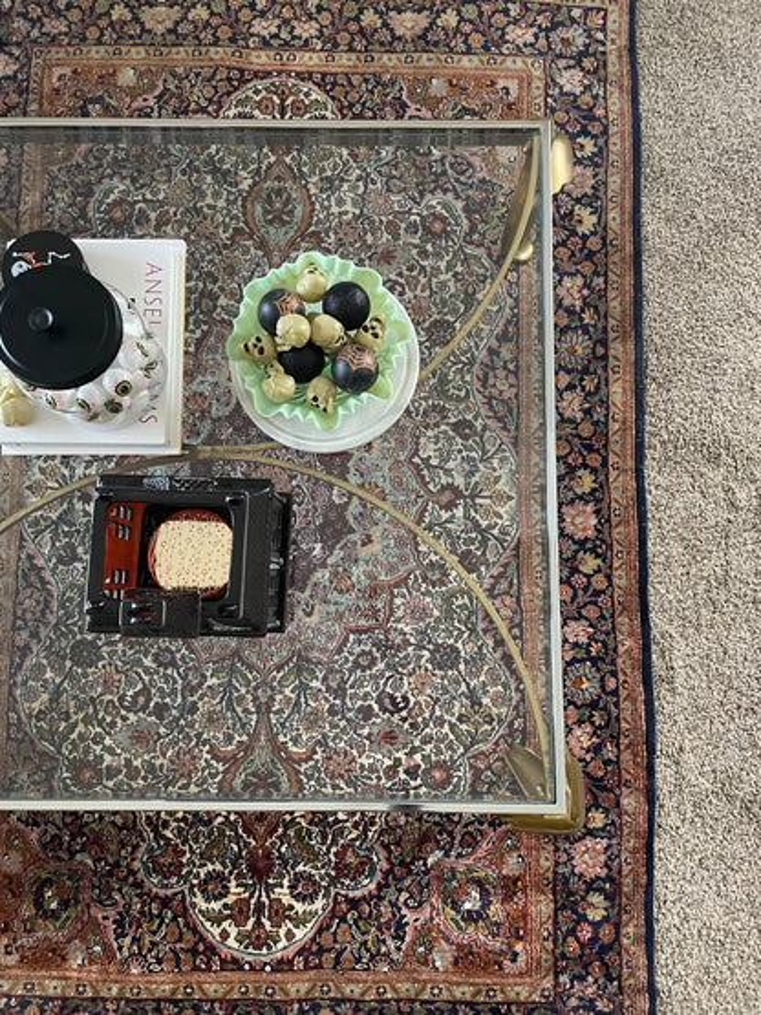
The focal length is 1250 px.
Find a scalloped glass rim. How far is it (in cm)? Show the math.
Position in the image: (375, 306)
Edges: (238, 370), (399, 306)
Size in pixels = √((399 − 238)² + (370 − 306)²) = 173 px
Physical size ≈ 19.5 cm
Depth = focal length × physical size ÷ size in pixels = 1250 × 19.5 ÷ 173 = 140.9 cm
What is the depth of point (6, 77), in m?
1.858
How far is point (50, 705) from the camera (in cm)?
143.2
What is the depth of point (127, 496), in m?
1.329
